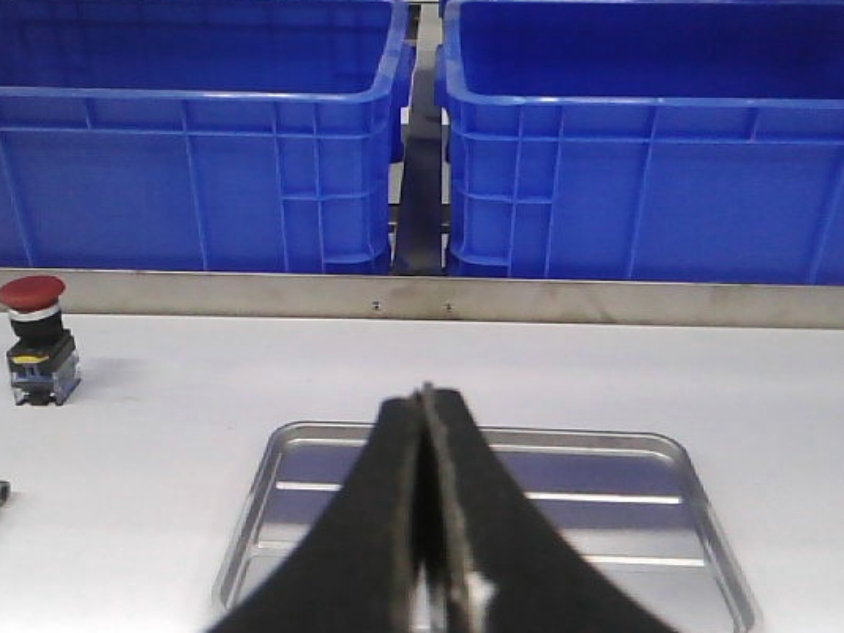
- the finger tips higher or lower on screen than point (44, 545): higher
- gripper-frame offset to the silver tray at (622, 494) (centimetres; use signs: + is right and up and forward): (10.8, -20.1, 24.4)
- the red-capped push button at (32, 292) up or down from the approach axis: down
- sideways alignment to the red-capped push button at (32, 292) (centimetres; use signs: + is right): -23.4
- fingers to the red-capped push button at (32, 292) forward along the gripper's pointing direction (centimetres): 33.4
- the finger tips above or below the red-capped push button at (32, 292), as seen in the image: below
